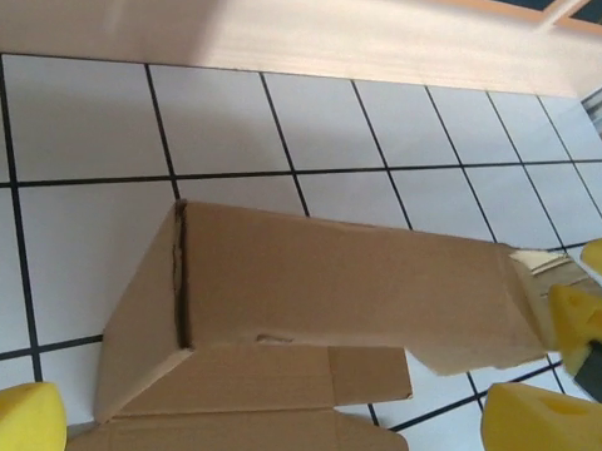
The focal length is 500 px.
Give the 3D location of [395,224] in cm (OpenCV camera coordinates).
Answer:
(7.9, -0.1, 42.5)

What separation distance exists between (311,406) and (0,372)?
0.183 m

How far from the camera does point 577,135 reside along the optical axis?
650 mm

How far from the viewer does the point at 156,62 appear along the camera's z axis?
371 mm

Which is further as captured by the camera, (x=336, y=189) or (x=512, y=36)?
(x=512, y=36)

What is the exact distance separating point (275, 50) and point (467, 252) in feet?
0.855

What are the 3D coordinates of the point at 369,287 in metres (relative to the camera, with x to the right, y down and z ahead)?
(0.024, 0.022, 0.179)

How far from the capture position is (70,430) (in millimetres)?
248

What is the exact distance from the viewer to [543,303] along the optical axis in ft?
0.753

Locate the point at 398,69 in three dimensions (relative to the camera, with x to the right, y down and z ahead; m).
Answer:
(0.094, -0.152, 0.490)

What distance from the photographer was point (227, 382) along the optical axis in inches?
11.77

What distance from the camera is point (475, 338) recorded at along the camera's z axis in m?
0.199

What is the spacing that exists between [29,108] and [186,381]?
20.1cm

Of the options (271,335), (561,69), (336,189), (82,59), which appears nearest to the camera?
(271,335)

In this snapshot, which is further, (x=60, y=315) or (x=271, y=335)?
(x=60, y=315)

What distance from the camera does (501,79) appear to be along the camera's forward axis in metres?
0.576

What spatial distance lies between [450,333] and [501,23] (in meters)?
0.382

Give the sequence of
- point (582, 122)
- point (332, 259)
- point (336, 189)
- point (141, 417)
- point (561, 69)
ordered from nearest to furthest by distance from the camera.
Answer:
point (332, 259), point (141, 417), point (336, 189), point (561, 69), point (582, 122)

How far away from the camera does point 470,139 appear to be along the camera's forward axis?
532 mm

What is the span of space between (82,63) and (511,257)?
0.302 meters

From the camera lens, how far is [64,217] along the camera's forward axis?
0.290m

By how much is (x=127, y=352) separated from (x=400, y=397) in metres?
0.221

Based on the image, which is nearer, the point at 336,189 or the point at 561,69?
the point at 336,189
